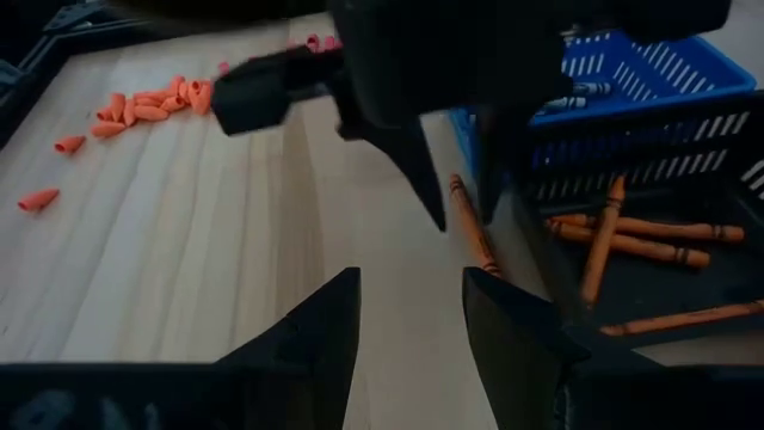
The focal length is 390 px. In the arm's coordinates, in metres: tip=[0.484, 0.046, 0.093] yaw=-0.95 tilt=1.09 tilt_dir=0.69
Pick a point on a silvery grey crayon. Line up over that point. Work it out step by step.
Silvery grey crayon: pixel (585, 88)
Where the gripper would land: (435, 389)
Error right in the image ≈ 0.124 m
Error up in the image ≈ 0.188 m
Image right, in the arm's axes = (cos(yaw), sin(yaw)) = (cos(-0.95), sin(-0.95)) = (0.582, -0.813)
Image up, in the arm's axes = (-sin(yaw), cos(yaw)) = (0.813, 0.582)
Move = error right × image right + error up × image up = 0.124 × (0.582, -0.813) + 0.188 × (0.813, 0.582) = (0.225, 0.009) m
Goal = tip + move = (0.484, 0.046) + (0.225, 0.009) = (0.709, 0.055) m
Distance to move = √(0.225² + 0.009²) = 0.225 m
Lined up before the move (within 0.02 m)? 0.225 ≥ 0.02, so no
